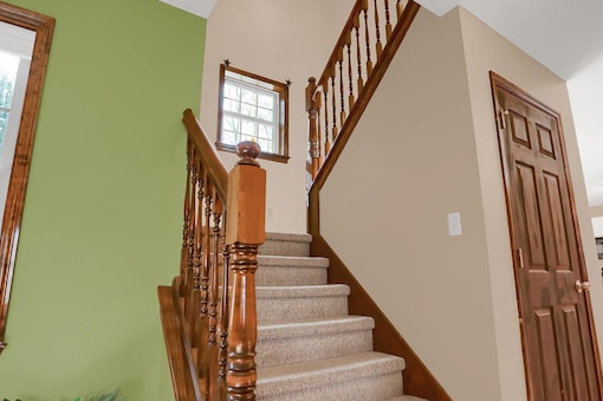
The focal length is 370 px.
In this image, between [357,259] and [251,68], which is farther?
[251,68]

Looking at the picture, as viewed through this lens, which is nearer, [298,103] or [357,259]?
[357,259]

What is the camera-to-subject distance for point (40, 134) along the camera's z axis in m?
1.93

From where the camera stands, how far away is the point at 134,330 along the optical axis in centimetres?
199

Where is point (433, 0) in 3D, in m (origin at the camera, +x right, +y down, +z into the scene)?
(0.74, -1.12, 2.05)

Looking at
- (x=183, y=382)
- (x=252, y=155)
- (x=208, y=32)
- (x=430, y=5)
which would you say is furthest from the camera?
(x=208, y=32)

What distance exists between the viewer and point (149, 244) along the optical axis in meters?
2.12

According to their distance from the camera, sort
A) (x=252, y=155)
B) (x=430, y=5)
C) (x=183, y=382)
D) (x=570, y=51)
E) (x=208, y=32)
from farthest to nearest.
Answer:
(x=208, y=32), (x=570, y=51), (x=430, y=5), (x=183, y=382), (x=252, y=155)

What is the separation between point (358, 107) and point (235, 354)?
6.78ft

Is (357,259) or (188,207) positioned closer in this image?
(188,207)

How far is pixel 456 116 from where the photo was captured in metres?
2.01

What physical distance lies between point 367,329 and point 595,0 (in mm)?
2349

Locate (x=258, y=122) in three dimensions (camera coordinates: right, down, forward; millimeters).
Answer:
(-563, -1034, 4965)

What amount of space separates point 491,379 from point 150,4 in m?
2.81

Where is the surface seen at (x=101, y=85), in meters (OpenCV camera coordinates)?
(-1.10, -0.63, 2.12)

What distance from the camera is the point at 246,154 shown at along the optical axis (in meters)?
1.35

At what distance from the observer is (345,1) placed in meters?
5.77

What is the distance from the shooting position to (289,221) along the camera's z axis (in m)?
4.81

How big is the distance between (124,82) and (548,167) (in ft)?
8.86

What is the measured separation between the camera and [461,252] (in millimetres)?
1902

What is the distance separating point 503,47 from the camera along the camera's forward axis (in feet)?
7.52

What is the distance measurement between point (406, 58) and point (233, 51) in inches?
122

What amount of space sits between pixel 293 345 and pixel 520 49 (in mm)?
2394
